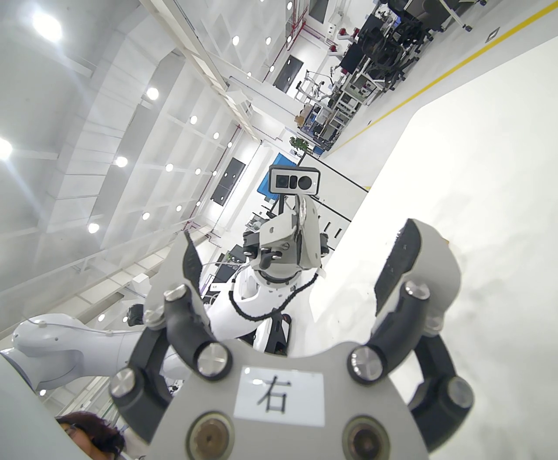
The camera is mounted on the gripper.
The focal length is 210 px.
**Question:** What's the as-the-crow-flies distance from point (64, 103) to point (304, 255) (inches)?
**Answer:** 145.5

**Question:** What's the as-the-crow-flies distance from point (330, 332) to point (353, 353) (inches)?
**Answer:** 15.9

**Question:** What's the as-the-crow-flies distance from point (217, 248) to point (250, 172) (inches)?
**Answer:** 95.2

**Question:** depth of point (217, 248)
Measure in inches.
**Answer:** 238.0

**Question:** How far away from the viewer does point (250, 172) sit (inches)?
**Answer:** 237.9

